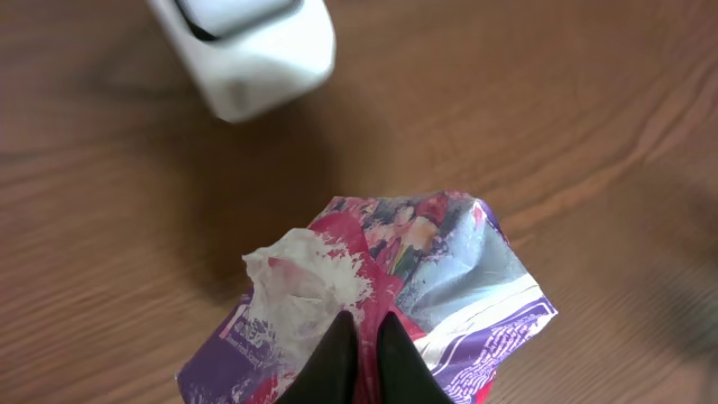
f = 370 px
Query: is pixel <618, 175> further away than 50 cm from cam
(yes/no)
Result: No
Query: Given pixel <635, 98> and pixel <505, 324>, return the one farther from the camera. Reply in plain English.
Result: Pixel <635, 98> is more distant.
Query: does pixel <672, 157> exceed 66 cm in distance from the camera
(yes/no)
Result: No
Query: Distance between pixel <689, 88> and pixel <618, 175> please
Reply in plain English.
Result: It comes to 13.5 cm.
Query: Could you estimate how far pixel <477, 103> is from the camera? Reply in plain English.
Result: Roughly 30.7 cm.
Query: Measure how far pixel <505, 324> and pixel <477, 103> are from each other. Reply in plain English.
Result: I'd say 23.8 cm.
